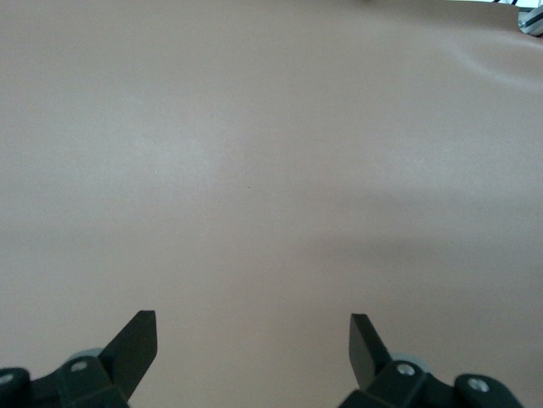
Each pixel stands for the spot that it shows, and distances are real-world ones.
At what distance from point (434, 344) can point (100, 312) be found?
62.9 centimetres

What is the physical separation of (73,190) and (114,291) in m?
0.20

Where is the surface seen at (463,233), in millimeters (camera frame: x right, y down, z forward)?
(346, 47, 596)

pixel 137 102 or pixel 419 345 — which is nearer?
pixel 137 102

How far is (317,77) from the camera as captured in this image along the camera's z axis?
0.57 meters

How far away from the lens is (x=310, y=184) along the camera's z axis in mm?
587

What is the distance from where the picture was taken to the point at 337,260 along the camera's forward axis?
1.968 feet

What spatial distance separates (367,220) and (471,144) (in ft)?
0.74

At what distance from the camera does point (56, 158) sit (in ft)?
1.91

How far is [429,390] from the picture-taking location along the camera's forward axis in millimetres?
101

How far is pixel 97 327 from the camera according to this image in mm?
610

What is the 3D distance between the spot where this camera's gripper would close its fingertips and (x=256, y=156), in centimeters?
44.5

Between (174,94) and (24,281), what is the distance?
44.1 centimetres

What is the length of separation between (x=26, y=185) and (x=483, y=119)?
82.3 centimetres

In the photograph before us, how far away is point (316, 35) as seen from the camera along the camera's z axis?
56.3 centimetres

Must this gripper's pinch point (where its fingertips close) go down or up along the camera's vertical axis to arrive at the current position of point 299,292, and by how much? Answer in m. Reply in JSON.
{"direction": "down", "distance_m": 0.094}

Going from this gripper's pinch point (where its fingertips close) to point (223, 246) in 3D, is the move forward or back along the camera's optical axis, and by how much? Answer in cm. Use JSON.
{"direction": "forward", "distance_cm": 43.3}

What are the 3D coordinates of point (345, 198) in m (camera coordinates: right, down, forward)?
(0.128, -0.016, 0.590)

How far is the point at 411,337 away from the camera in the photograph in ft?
2.01

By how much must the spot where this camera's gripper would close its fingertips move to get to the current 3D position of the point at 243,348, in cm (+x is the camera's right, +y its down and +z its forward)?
(-4.6, 20.0, 45.0)

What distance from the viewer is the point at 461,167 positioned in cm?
58.5

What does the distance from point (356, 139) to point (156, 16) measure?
40.6 centimetres

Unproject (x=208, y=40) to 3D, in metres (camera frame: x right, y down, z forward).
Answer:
(-0.114, -0.288, 0.564)

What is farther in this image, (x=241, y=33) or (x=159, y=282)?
(x=159, y=282)
